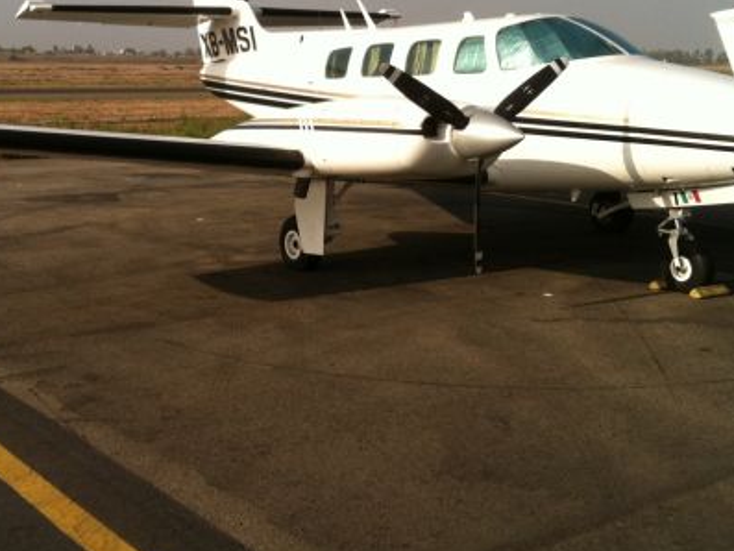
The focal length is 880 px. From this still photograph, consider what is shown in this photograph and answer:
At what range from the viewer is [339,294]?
28.3 feet

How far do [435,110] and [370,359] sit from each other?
8.69ft

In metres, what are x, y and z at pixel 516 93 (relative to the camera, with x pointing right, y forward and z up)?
(1.43, 8.44, 1.75)

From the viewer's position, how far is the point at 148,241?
11.1 meters

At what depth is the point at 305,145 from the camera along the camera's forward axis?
346 inches

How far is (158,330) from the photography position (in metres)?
7.31

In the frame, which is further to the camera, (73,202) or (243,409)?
(73,202)

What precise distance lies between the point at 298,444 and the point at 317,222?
443cm

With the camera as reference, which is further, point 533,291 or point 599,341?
point 533,291

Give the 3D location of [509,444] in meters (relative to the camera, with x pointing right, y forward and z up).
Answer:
(0.81, 5.18, -0.96)

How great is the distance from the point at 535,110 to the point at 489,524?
17.8 ft

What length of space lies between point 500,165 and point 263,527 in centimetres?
573

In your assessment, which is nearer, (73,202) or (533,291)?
(533,291)

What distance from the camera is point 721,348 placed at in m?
7.05

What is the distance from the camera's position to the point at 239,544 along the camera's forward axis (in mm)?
3986

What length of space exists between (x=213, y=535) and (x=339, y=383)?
216 centimetres

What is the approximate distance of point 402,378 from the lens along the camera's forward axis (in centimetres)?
624

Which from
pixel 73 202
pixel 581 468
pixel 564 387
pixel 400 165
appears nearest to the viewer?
pixel 581 468

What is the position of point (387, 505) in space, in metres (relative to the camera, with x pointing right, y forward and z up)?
(0.09, 4.42, -1.12)

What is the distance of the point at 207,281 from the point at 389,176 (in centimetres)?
218

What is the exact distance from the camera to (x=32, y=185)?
15.8 m

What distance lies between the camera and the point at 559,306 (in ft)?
27.1

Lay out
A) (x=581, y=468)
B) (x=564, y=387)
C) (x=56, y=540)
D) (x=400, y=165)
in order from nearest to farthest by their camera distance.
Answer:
(x=56, y=540) < (x=581, y=468) < (x=564, y=387) < (x=400, y=165)
